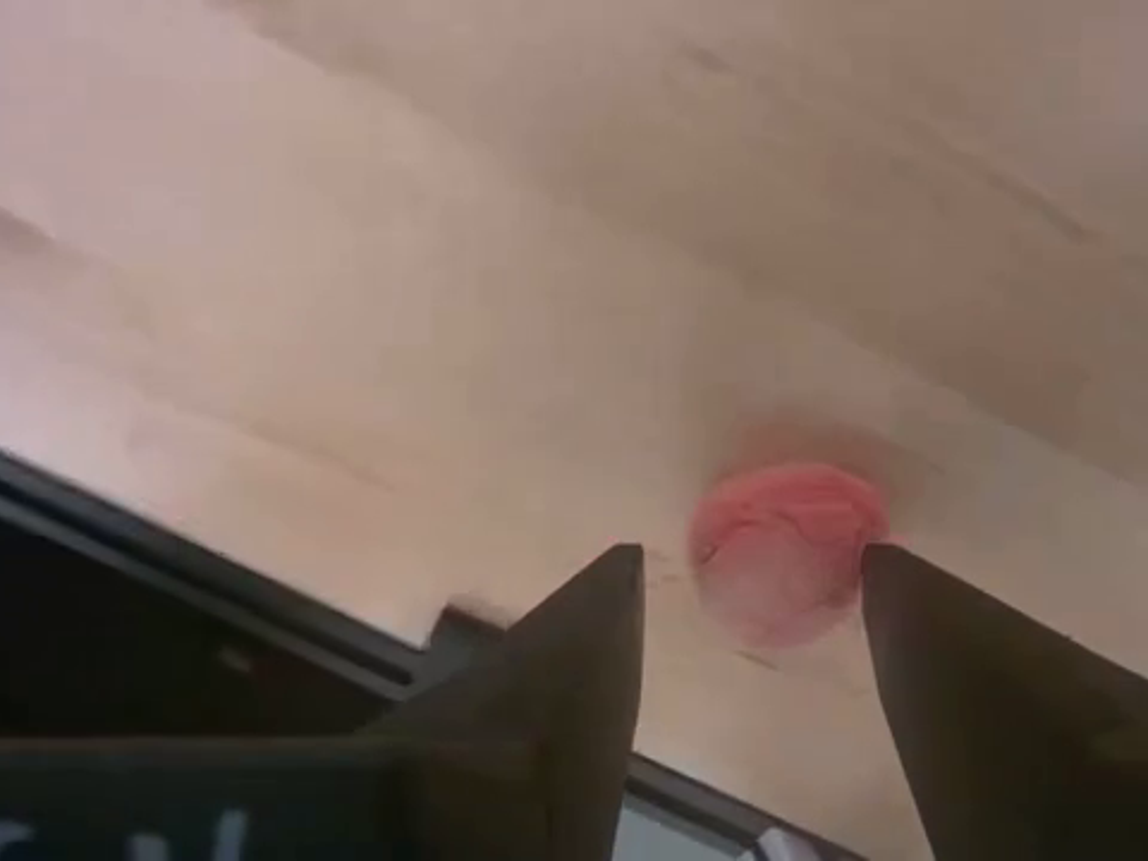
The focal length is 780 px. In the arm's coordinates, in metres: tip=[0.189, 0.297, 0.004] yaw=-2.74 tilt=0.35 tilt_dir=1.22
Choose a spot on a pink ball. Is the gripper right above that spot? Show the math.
Pink ball: at (790, 517)
Going straight down, the gripper lands at: (779, 521)
Gap right in the image ≈ 0.001 m
Gap up in the image ≈ 0.001 m
Image right, in the arm's axes = (cos(yaw), sin(yaw)) = (cos(-2.74), sin(-2.74)) = (-0.920, -0.391)
Image up, in the arm's axes = (-sin(yaw), cos(yaw)) = (0.391, -0.920)
Move = gap right * image right + gap up * image up = 0.001 * (-0.920, -0.391) + 0.001 * (0.391, -0.920) = (-0.001, -0.001) m
Target = tip + move = (0.189, 0.297) + (-0.001, -0.001) = (0.188, 0.296) m
Length of the move = sqrt((-0.001)^2 + (-0.001)^2) = 0.001 m
Lined up (within 0.02 m)? 0.001 < 0.02, so yes
